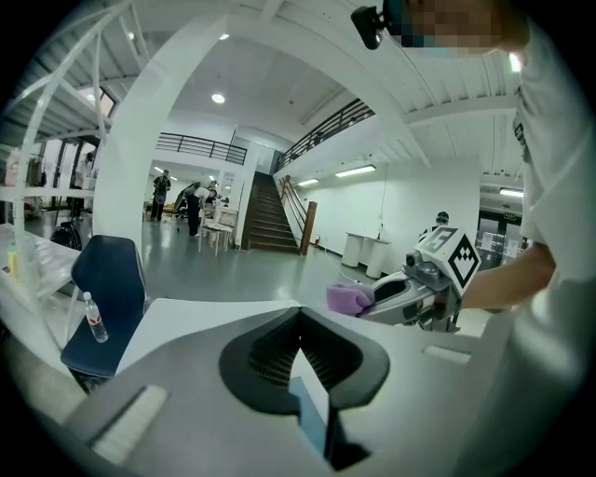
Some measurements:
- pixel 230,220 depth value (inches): 107.0
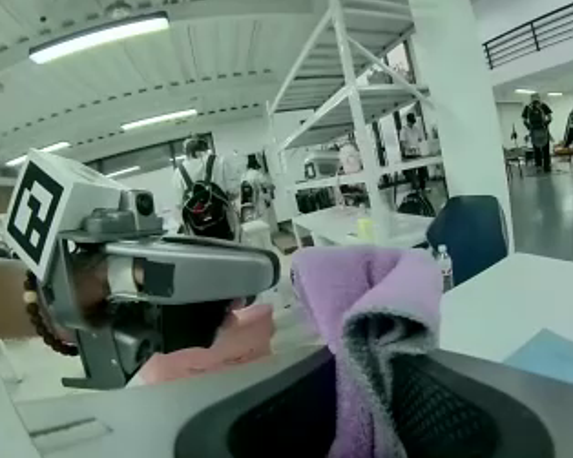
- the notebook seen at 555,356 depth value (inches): 12.3
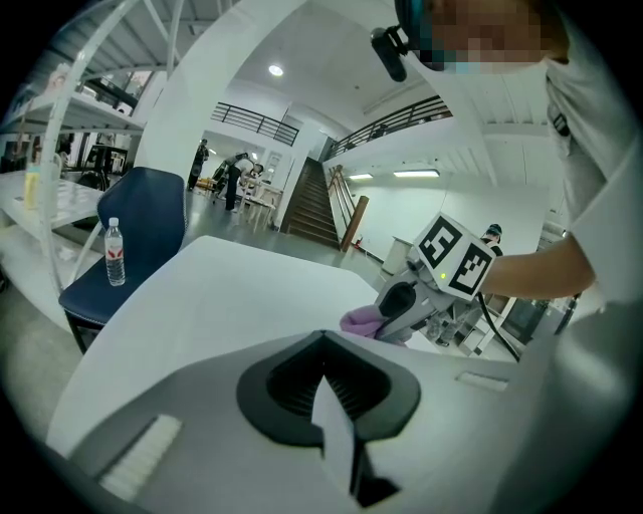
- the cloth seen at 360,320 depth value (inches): 8.3
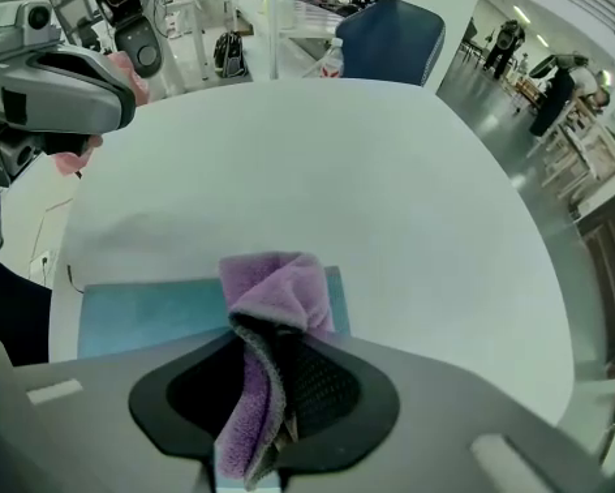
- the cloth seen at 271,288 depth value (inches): 4.0
